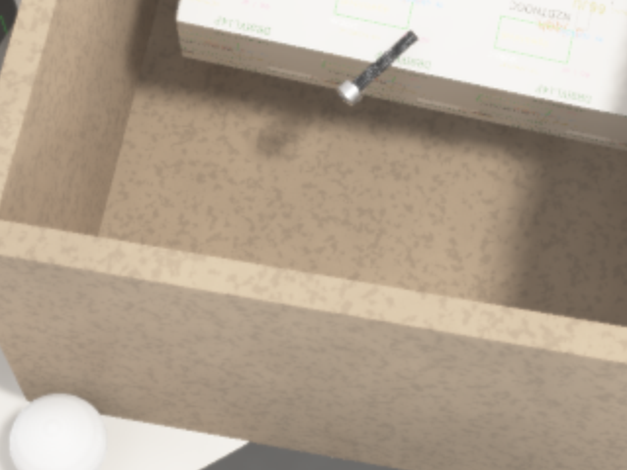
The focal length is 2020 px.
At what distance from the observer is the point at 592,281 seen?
2.845ft

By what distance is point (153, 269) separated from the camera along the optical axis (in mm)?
694

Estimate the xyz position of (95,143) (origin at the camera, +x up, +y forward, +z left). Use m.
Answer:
(0.038, 0.843, 0.091)

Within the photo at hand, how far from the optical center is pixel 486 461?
0.81 m

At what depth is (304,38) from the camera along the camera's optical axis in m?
0.80

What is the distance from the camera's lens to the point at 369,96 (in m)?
0.90

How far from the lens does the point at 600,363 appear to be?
68.1 centimetres

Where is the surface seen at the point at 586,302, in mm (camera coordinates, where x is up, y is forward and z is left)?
(-29, 863, -116)

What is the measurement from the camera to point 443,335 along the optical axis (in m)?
0.69

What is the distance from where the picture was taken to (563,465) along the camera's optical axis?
79.2cm
